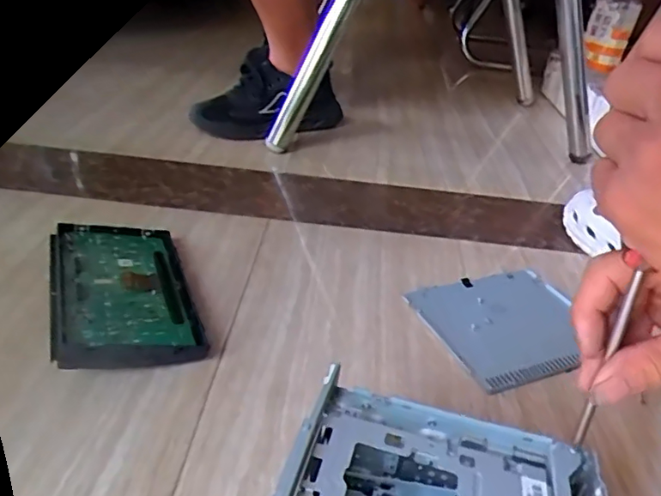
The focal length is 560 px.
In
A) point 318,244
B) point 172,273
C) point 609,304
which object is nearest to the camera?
point 609,304

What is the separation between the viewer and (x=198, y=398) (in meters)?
0.451

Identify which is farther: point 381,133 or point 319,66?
point 381,133

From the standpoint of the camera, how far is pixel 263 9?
77.4 centimetres

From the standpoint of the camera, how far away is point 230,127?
86.6 cm

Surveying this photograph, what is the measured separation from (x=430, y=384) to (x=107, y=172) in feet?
1.653

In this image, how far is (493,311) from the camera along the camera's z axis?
593mm

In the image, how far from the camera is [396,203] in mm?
777

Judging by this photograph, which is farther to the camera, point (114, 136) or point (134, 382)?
point (114, 136)

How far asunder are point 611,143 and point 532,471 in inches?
7.01

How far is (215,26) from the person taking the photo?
1.207 m

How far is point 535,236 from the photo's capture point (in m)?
0.737

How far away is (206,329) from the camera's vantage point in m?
0.511

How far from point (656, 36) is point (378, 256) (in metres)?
0.451

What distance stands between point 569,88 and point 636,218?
30.48 inches

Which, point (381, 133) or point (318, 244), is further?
point (381, 133)

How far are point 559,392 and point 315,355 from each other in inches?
8.74

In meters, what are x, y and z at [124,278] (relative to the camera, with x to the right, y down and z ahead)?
(-0.193, 0.029, 0.521)

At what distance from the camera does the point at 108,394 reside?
0.451 meters

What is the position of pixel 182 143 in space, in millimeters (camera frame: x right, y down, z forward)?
(-217, -153, 816)

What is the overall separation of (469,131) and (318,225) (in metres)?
0.538

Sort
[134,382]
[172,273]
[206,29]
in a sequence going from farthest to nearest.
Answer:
[206,29] → [172,273] → [134,382]

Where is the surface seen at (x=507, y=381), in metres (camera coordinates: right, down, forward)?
(0.161, 0.121, 0.505)
